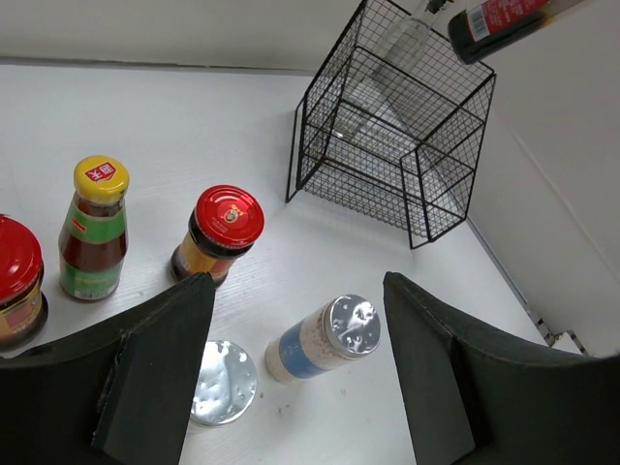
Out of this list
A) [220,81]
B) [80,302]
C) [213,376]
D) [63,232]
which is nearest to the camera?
[213,376]

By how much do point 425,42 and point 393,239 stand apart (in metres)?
0.40

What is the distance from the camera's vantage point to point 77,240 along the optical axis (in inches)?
11.40

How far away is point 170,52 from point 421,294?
628 mm

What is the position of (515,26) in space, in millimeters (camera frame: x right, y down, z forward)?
(230, -240, 425)

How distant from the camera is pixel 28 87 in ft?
1.51

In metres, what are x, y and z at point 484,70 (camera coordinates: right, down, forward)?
(0.346, -0.338, 0.755)

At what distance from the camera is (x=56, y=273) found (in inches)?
14.85

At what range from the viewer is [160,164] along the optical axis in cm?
49.9

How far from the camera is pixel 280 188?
1.908ft

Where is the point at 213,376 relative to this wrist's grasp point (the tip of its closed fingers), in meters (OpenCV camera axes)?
(-0.062, 0.078, 0.110)

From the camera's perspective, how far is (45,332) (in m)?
0.35

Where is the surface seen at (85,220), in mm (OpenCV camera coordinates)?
(-164, -13, 271)

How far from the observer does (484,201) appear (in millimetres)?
831

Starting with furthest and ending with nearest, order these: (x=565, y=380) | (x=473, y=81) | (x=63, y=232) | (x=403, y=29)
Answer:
(x=473, y=81) > (x=403, y=29) > (x=63, y=232) > (x=565, y=380)

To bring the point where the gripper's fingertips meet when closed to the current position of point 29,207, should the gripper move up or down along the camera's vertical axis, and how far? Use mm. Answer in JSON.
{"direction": "up", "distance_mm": 49}

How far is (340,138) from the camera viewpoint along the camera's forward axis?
68.3 cm

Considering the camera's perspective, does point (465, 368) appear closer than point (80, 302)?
Yes

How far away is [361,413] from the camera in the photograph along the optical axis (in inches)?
18.23

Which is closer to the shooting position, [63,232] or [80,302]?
[63,232]

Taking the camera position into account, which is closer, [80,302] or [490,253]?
[80,302]

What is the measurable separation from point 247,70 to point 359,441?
621 millimetres

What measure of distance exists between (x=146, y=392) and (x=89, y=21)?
580mm

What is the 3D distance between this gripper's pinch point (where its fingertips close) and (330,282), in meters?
0.39

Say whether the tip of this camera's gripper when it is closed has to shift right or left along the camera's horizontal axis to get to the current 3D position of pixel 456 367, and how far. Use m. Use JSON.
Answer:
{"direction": "right", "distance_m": 0.036}

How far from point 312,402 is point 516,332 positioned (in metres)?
0.45

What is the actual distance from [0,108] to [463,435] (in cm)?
56.0
